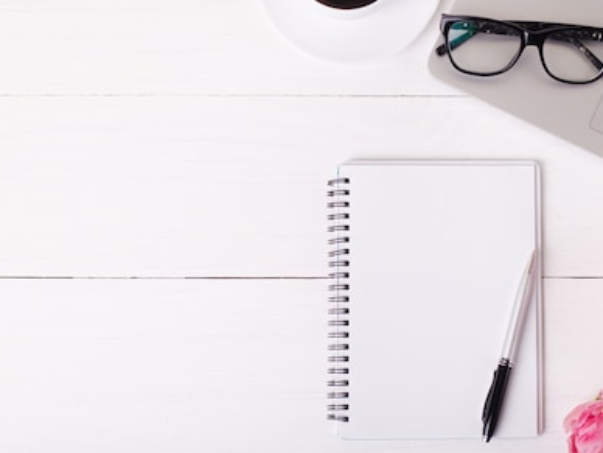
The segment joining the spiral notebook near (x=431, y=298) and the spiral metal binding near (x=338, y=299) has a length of 7.1 centimetres.
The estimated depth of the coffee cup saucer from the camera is 103.8 centimetres.
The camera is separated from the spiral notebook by 104.2 centimetres.
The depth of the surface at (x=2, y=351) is 105.3 centimetres.
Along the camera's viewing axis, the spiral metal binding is 104.2 centimetres out.
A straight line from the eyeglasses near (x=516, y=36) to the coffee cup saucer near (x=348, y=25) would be 12.6 centimetres long.
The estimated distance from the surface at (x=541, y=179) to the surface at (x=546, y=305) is 9.7 centimetres.
